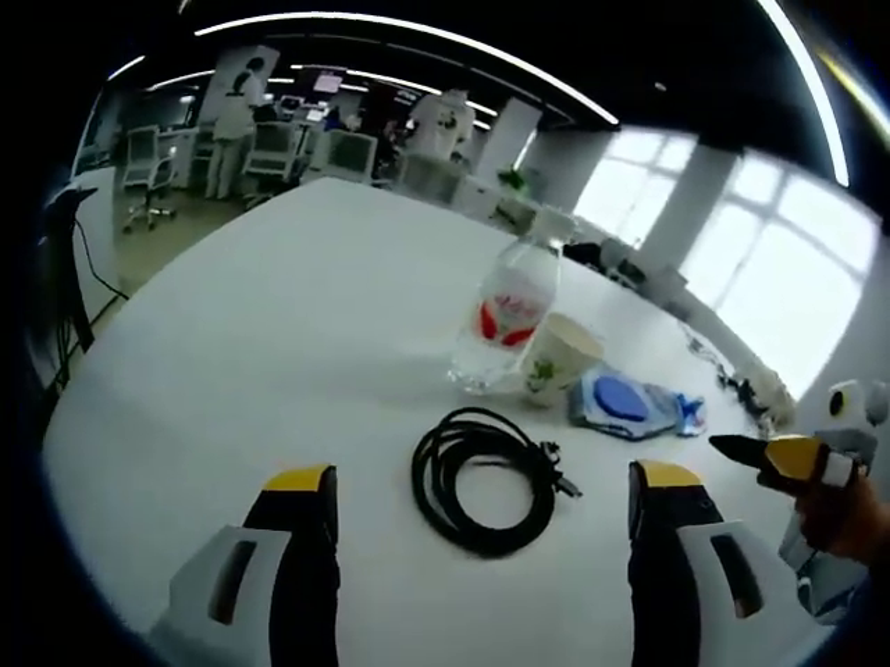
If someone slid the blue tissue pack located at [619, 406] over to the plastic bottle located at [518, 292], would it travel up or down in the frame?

Up.

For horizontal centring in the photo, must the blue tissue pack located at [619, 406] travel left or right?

Left.

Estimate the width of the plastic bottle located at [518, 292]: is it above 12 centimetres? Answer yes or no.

No.

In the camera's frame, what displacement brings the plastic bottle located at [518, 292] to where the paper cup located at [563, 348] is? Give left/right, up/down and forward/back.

4.8 centimetres to the right; 4.2 centimetres down; 4.3 centimetres forward.

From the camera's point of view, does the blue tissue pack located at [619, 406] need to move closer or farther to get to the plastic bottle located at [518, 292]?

Closer.

